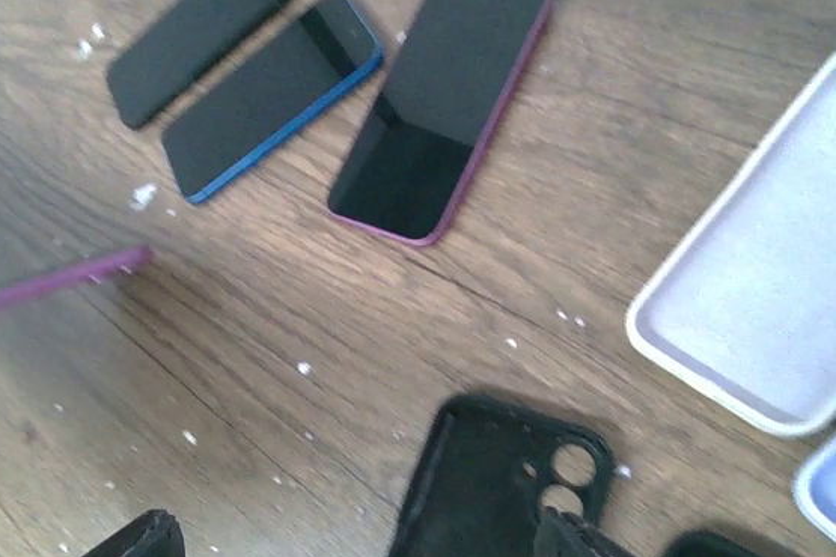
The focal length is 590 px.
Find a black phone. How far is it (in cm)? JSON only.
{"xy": [416, 155], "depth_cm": 30.1}
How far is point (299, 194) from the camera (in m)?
0.33
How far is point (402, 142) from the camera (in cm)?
30.6
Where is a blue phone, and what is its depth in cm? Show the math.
Pixel: (326, 53)
Edges: (173, 168), (364, 23)
Size in pixels = √((364 − 173)² + (168 − 23)²) = 240 px
Actual size ≈ 14.5 cm
Distance from the camera = focal length × actual size ÷ size in pixels = 590 × 14.5 ÷ 240 = 35.6 cm
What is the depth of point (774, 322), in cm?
22.2
